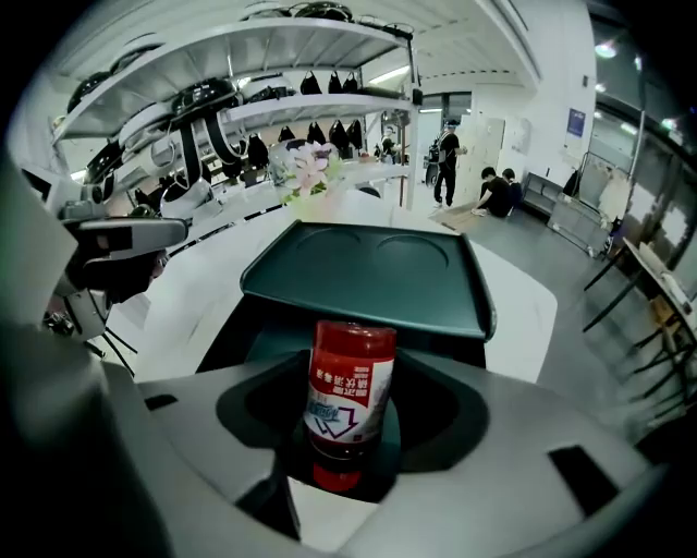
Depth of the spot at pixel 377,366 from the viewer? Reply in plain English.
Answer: Measured from the camera, the spot at pixel 377,366 is 7.0cm away.
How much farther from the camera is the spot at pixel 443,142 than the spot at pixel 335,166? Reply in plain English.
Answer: Depth-wise, the spot at pixel 443,142 exceeds the spot at pixel 335,166 by 183.3cm.
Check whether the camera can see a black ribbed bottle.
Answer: No
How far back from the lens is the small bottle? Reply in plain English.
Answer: The z-distance from the camera to the small bottle is 6.6cm.
